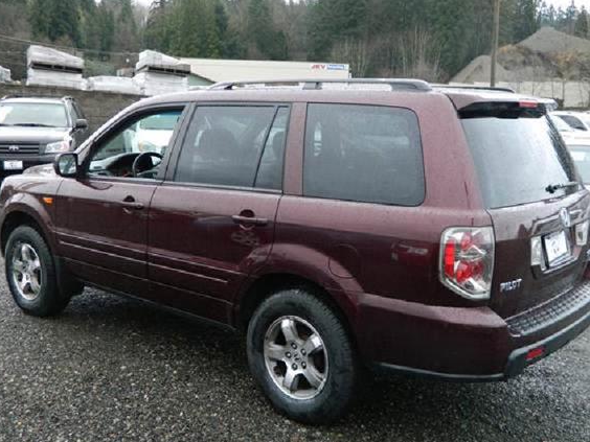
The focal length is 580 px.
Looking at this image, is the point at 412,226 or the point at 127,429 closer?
the point at 412,226

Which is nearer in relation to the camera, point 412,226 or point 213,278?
point 412,226

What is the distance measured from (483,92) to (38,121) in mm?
9931

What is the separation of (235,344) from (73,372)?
43.0 inches

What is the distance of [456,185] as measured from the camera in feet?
8.34

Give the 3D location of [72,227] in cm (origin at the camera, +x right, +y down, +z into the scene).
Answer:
(-162, 5, 423)

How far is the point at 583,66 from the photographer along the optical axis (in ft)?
135

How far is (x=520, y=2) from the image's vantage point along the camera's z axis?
72476 millimetres

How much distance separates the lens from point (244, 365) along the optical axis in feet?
12.6

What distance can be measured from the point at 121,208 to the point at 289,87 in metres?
1.41

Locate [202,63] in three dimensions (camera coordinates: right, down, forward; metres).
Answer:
(-7.65, -13.07, 47.69)

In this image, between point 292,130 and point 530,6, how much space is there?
260 feet

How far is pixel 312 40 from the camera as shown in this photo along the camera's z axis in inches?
2507

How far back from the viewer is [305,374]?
10.1ft

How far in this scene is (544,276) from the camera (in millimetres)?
2809

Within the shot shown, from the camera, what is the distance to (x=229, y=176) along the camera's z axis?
3363 mm

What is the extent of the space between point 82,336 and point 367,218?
2.63 metres

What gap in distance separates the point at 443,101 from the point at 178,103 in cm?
182

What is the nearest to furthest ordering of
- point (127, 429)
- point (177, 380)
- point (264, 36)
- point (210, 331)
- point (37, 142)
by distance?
1. point (127, 429)
2. point (177, 380)
3. point (210, 331)
4. point (37, 142)
5. point (264, 36)

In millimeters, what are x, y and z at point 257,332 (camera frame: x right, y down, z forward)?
(-206, 621, 3208)

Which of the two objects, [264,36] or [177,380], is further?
[264,36]

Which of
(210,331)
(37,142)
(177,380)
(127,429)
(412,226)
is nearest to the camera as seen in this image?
(412,226)

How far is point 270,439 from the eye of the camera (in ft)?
9.72
